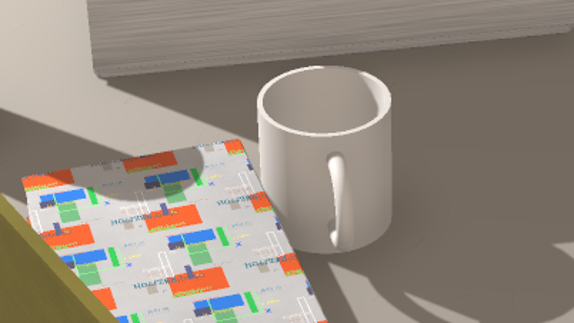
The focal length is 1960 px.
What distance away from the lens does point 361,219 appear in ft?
3.557

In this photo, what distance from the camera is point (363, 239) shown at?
1092 mm

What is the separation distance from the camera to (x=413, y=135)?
1.187 metres

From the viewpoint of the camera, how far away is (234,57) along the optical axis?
4.122ft

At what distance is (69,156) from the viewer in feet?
3.870

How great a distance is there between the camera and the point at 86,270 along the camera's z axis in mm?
1036

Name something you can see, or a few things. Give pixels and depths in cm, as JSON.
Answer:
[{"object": "mug", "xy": [327, 170], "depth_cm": 106.0}]

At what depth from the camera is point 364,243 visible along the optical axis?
109.4cm
